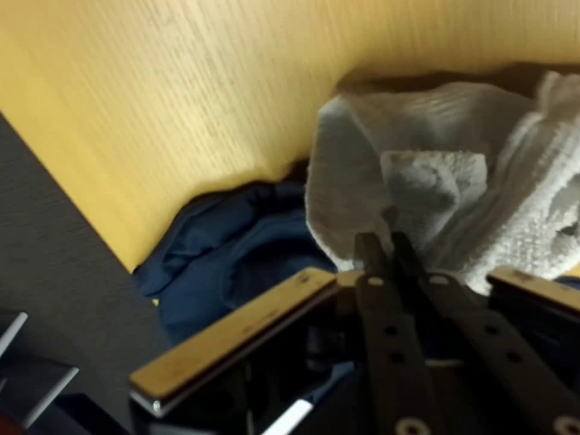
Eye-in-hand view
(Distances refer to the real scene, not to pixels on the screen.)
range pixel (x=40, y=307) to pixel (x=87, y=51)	185 cm
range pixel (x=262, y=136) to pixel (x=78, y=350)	204 cm
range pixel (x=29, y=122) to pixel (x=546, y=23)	34 cm
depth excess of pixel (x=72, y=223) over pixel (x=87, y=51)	123 cm
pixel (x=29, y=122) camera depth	33 cm
